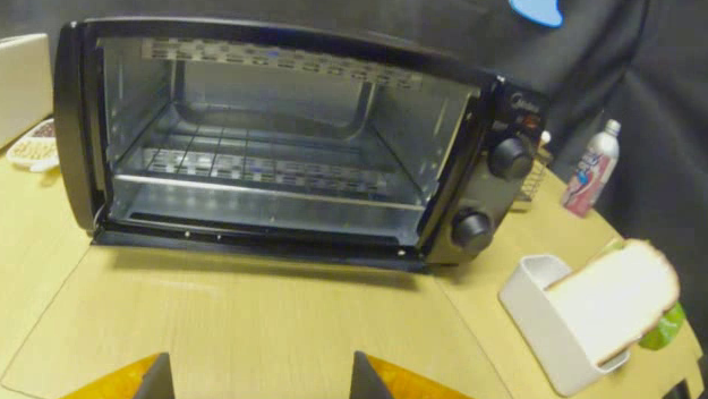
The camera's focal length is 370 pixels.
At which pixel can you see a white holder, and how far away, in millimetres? 548,325, 247 mm
